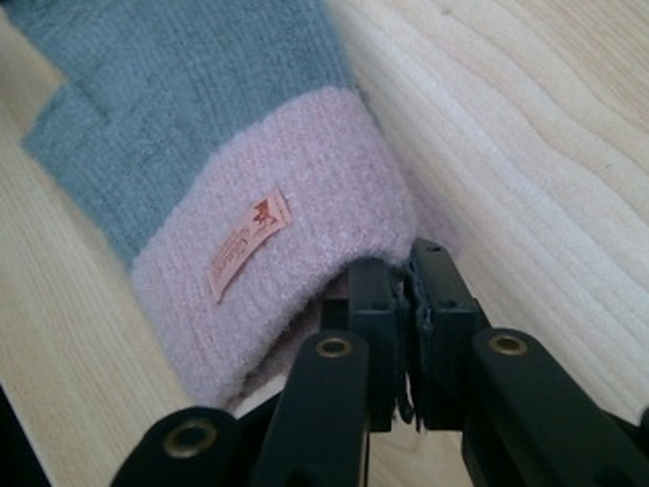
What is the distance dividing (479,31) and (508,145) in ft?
0.168

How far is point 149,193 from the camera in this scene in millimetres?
161

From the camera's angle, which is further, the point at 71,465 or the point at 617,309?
the point at 71,465

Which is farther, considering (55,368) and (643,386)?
(55,368)

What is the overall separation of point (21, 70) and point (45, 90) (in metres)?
0.017

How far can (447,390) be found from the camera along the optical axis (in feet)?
0.245

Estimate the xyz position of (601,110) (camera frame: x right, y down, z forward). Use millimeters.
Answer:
(108, -52, 164)

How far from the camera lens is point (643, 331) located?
0.147 metres

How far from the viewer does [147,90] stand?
0.536 ft

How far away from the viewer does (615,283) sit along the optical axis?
0.151m

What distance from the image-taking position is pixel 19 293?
18.7 cm

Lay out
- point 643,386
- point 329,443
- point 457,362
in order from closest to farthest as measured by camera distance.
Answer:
point 329,443 → point 457,362 → point 643,386

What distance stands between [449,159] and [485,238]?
1.34 inches

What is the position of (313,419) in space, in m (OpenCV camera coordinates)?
(-0.001, 0.022, 0.055)

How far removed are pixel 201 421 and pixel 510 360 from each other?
0.045 m

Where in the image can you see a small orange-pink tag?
(248, 244)

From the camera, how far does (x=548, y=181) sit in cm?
16.2

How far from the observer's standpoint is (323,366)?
0.065m
